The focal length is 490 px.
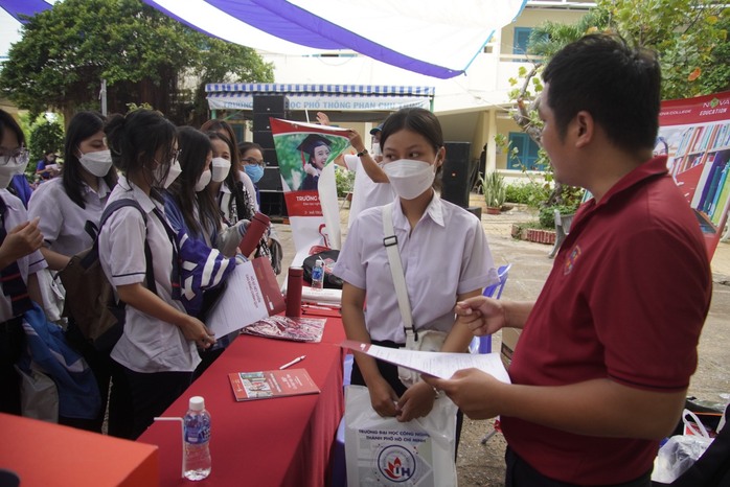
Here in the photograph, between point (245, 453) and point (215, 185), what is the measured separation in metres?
2.03

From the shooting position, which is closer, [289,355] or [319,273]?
[289,355]

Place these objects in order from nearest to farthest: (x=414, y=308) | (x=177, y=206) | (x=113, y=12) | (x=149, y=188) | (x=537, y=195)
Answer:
(x=414, y=308) < (x=149, y=188) < (x=177, y=206) < (x=537, y=195) < (x=113, y=12)

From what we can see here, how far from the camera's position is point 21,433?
29.4 inches

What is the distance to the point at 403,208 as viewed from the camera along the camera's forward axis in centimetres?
177

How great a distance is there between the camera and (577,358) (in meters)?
0.95

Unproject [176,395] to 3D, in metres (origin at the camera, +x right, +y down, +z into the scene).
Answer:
(-0.75, 0.60, 1.94)

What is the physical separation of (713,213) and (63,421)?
10.7 feet

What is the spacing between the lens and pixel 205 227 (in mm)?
2627

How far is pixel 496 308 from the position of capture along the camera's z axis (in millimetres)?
1422

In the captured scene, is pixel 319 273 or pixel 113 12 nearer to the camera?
pixel 319 273

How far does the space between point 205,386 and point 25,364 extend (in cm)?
82

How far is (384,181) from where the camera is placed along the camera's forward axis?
11.4 ft

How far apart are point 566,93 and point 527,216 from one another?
1324 centimetres

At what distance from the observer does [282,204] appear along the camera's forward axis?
35.4 ft

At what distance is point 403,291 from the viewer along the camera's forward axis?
160 cm

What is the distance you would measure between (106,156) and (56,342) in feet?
3.20

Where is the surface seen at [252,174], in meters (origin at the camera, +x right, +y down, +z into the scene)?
(-1.03, -0.64, 4.48)

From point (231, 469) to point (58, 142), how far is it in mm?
14952

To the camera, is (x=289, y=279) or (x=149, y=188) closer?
(x=149, y=188)

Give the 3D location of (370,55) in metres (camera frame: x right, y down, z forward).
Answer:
(0.07, -2.15, 5.59)

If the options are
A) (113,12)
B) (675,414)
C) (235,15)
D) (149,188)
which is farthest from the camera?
(113,12)

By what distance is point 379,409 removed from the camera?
1.48 meters
